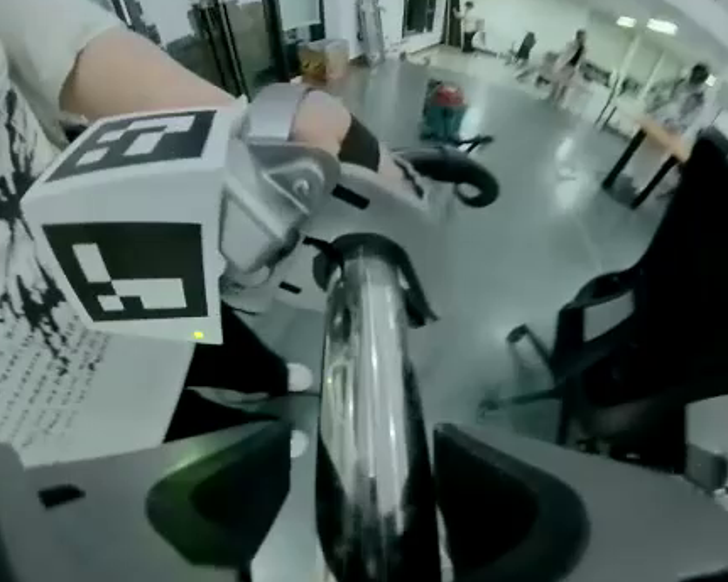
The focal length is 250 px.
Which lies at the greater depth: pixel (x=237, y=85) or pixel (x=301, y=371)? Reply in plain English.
Pixel (x=237, y=85) is further.
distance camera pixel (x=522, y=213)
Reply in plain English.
The depth is 5 feet.
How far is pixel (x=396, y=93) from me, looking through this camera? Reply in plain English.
It's roughly 9 feet from the lens.
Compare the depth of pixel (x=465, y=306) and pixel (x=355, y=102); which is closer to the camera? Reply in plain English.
The closer one is pixel (x=465, y=306).
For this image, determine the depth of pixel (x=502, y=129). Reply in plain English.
Depth: 7 feet.
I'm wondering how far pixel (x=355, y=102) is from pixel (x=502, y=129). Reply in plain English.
Close to 5 feet.
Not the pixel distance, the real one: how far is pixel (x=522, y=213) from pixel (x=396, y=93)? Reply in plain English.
It comes to 7 feet.
